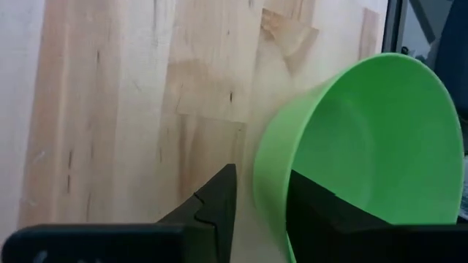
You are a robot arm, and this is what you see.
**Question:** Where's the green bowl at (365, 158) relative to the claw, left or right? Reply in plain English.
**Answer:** For alignment with the green bowl at (365, 158), the direction of travel is right.

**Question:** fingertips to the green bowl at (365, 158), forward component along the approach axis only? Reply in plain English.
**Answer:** Measured along the approach axis, the fingertips are short of the green bowl at (365, 158) by 39 millimeters.

